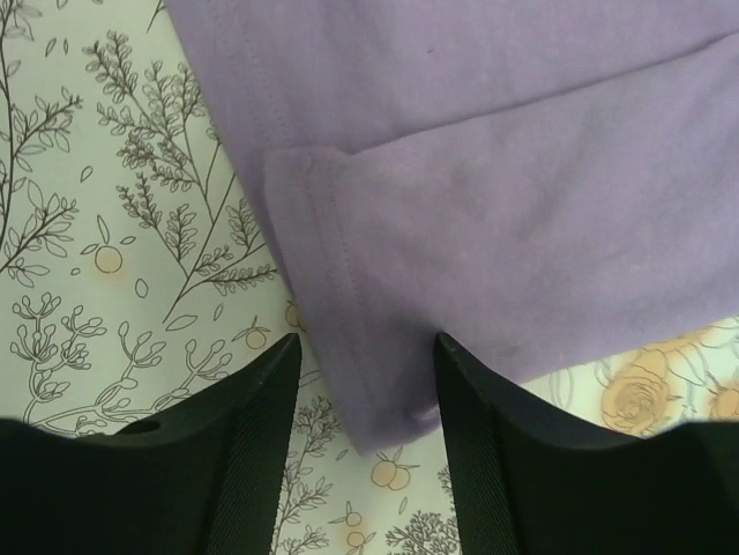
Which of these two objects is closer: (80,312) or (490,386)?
(490,386)

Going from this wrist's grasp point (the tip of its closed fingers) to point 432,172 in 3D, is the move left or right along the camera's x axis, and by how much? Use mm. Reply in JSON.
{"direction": "right", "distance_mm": 21}

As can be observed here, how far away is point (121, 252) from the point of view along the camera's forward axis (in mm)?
149

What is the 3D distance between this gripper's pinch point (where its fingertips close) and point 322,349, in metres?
0.017

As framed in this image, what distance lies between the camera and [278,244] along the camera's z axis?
150mm

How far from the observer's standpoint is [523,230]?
15.1 centimetres

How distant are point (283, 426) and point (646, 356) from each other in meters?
0.135

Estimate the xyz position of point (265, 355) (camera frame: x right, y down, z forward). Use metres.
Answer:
(-0.027, 0.019, 0.117)

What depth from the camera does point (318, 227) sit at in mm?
146

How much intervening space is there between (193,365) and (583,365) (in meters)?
0.141

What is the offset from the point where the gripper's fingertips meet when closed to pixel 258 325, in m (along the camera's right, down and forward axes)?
(-0.037, -0.004, 0.007)

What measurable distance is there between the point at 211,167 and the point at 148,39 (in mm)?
41

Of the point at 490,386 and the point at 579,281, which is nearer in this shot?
the point at 490,386

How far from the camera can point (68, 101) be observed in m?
0.139

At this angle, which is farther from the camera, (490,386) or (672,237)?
(672,237)

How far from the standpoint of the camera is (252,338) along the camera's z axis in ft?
0.516

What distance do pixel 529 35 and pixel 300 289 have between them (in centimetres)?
10.9

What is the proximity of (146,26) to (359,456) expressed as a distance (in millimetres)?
159

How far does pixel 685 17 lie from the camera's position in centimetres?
14.4

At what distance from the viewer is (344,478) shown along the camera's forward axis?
0.558 feet

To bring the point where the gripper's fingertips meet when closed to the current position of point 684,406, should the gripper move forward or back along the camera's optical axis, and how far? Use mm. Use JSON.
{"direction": "forward", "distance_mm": 23}

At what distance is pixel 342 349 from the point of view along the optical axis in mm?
156

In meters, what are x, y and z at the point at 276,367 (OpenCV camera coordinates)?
(-0.023, 0.021, 0.111)

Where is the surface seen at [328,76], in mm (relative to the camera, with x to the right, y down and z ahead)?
(-13, -64, 142)

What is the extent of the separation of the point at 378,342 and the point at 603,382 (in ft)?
0.285
